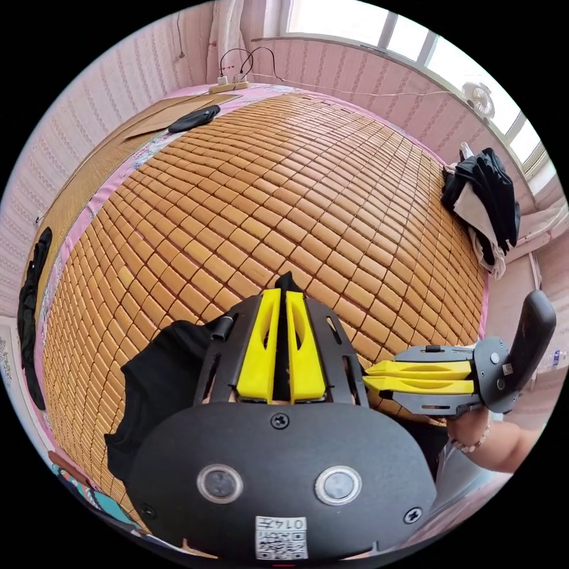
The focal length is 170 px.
Is it the point at (404, 191) or the point at (290, 267) that's farther from the camera? Reply in plain English. Between the point at (290, 267) and the point at (404, 191), the one that lies farther from the camera is the point at (404, 191).
Which is farther from the spot the photo was taken from, the point at (306, 372) or the point at (370, 226)? Reply in plain English. In terms of distance to the camera, between the point at (306, 372) and the point at (370, 226) the larger belongs to the point at (370, 226).
What's the distance from my viewpoint to the point at (420, 306), in metres? Reply in plain English. The estimated depth of the point at (420, 306) from the camera is 0.22 metres.
Need depth of the point at (140, 319) from the camera. Measure in metres. Reply in plain English. The z-distance from the camera to the point at (140, 319) is 0.19 metres.
Estimate the camera's range to the point at (342, 226). Measure in metres. Reply in plain English. The point at (342, 226) is at a depth of 0.24 metres.
need distance the point at (290, 267) to the point at (306, 372)
Measure in metres. Reply in plain English. Taking depth into account, the point at (290, 267) and the point at (306, 372) are 0.17 metres apart.
